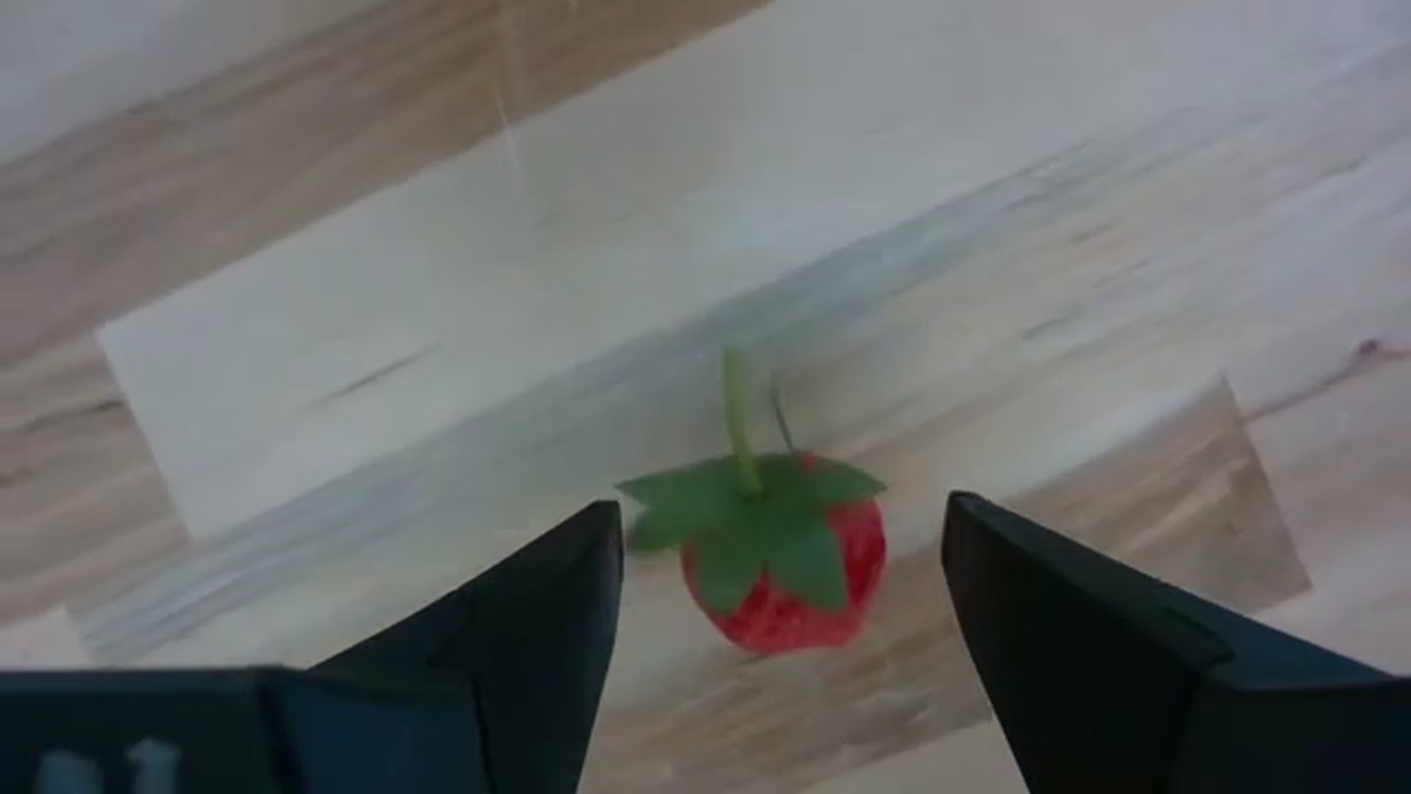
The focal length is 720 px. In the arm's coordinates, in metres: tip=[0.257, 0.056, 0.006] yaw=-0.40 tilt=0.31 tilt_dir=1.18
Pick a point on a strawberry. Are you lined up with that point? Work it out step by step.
Strawberry: at (777, 563)
Spot straight below the gripper: (775, 521)
Error right in the picture ≈ 0.000 m
Error up in the picture ≈ -0.006 m
Picture right, in the arm's axes = (cos(yaw), sin(yaw)) = (cos(-0.40), sin(-0.40)) = (0.921, -0.389)
Picture up, in the arm's axes = (-sin(yaw), cos(yaw)) = (0.389, 0.921)
Move = error right · picture right + error up · picture up = 0.000 · (0.921, -0.389) + (-0.006) · (0.389, 0.921) = (-0.002, -0.006) m
Target = tip + move = (0.257, 0.056) + (-0.002, -0.006) = (0.255, 0.050) m
Length of the move = √((-0.002)² + (-0.006)²) = 0.006 m
Lined up (within 0.02 m)? 0.006 < 0.02, so yes
